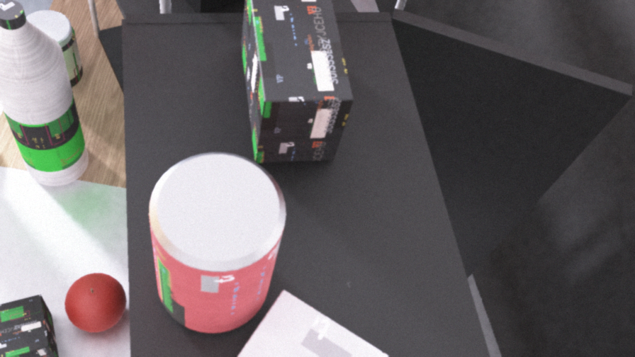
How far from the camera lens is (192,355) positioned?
42.5cm

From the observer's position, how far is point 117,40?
1111 mm

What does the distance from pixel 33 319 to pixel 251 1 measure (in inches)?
20.38

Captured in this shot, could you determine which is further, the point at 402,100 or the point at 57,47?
the point at 57,47

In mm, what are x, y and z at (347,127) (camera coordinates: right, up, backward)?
(24, 42, -539)

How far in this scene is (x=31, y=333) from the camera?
30.87 inches

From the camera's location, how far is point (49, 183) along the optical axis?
37.84 inches

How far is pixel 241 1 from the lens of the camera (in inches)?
34.44

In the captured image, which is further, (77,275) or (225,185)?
(77,275)

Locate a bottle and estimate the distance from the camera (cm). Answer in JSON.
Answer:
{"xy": [39, 100], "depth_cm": 80.3}

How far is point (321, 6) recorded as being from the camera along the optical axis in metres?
0.49

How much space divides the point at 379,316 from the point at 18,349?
51.2 cm

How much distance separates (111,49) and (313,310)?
813mm

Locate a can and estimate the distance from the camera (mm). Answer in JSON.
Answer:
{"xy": [215, 239], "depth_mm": 349}

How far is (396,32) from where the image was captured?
0.63m

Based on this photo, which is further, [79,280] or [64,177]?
[64,177]

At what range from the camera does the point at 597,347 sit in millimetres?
825

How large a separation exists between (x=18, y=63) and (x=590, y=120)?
62.5 centimetres

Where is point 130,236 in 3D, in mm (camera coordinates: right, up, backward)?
(-130, -41, -460)

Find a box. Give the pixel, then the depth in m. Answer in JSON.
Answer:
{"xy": [295, 79], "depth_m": 0.455}
